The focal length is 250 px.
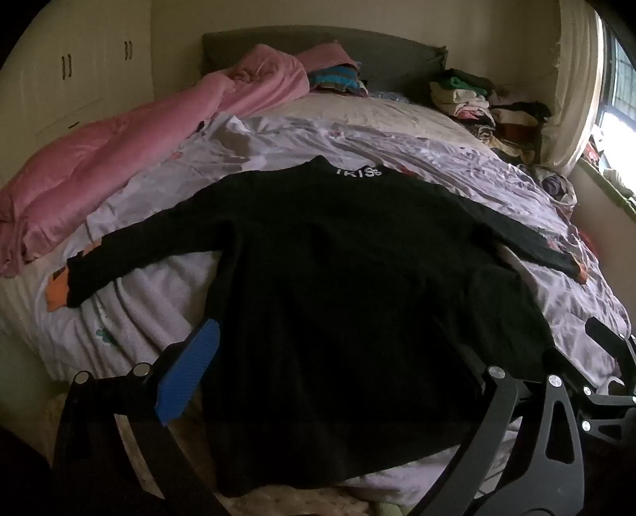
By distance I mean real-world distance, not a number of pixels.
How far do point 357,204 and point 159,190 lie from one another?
356mm

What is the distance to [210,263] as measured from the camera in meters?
0.255

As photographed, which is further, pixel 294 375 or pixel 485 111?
pixel 485 111

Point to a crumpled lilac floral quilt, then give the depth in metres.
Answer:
(497, 175), 0.577 metres

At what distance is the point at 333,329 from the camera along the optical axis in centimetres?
20.8

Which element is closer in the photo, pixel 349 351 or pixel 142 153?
pixel 349 351

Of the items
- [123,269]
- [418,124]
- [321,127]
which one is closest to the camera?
[123,269]

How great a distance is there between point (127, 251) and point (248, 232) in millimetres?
172

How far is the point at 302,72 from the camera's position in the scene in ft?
4.065

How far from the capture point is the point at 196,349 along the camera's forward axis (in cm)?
8.5

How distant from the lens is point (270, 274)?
0.241 m

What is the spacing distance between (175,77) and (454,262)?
2.775 meters

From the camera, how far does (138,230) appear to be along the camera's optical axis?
0.955 feet

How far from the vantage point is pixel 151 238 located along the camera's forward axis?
0.273 meters

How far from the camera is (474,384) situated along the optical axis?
6.0cm

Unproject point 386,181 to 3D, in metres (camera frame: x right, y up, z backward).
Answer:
(0.123, 0.126, -0.412)

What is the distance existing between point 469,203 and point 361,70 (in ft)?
5.818

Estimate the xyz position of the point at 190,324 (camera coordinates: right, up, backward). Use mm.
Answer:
(-116, -65, -196)
